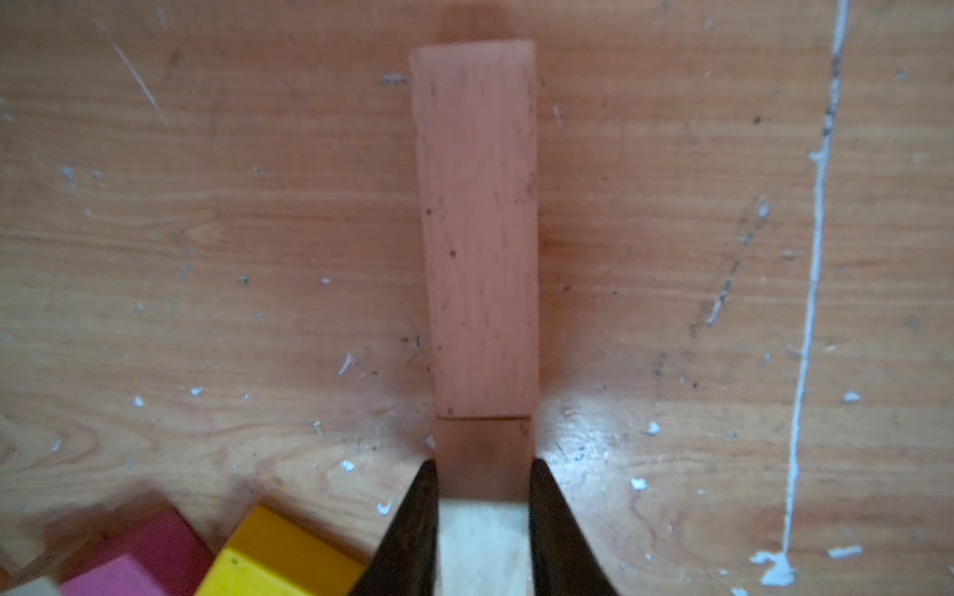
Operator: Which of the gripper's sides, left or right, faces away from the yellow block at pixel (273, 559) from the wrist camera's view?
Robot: right
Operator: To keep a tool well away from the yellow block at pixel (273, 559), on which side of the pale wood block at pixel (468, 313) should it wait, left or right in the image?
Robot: right
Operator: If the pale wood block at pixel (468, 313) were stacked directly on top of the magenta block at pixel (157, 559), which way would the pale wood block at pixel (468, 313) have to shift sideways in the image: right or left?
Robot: left
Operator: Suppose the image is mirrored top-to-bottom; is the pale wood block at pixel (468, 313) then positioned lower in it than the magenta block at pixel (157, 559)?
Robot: yes
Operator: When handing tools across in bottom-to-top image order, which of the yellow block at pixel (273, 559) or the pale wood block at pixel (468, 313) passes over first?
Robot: the yellow block
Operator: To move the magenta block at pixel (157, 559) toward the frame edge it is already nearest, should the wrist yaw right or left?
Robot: right
